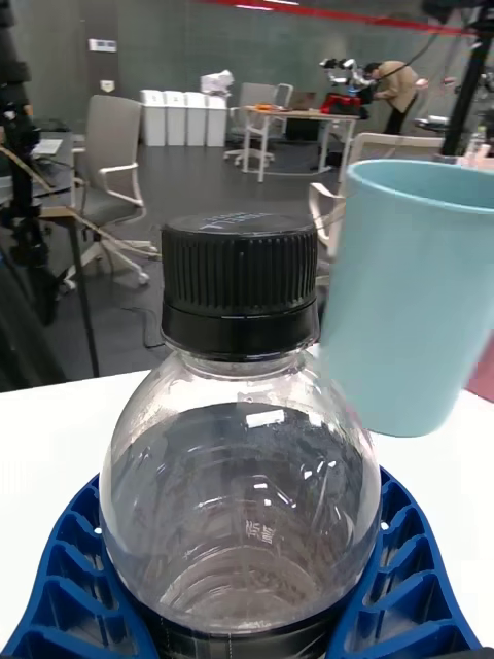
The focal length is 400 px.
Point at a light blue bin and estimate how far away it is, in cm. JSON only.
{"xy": [411, 303], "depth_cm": 30.8}
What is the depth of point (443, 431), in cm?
39.6
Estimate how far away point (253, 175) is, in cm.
482.9
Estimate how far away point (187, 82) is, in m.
5.94
